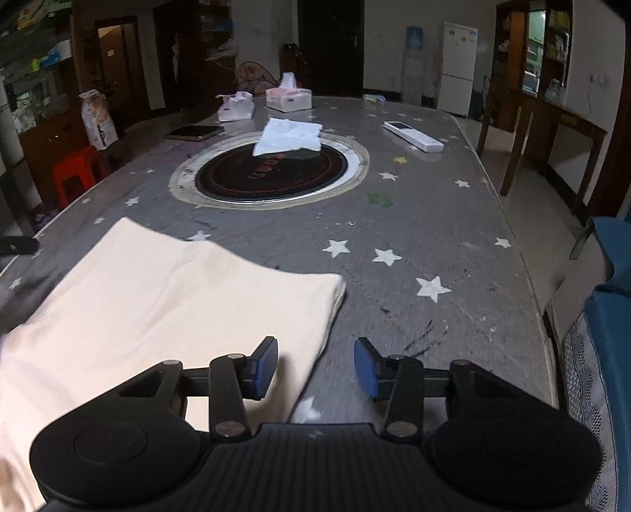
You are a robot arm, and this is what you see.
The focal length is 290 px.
Query: Estimate, in the real 3D scene, the distance from the cream cloth at [157, 299] to pixel [403, 241]. (Unit: m) Roughly is fine.
Result: 0.24 m
Query: How much greater is the camera distance to the white folded cloth at [290, 136] than to the round black inset at [272, 173] in m? Roughly is fine.
Result: 0.10 m
Query: What's the 3D distance the dark tablet at [195, 132] to pixel [330, 327] in m? Roughly is fine.
Result: 0.60 m
